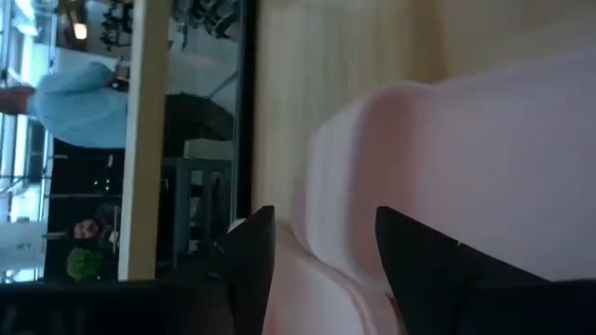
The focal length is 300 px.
closer to viewer the surface at x=238, y=293 vs the surface at x=134, y=262 = surface at x=238, y=293
camera range to the surface at x=279, y=154 (meters) = 0.316
distance camera to the surface at x=263, y=197 (meters) = 0.347
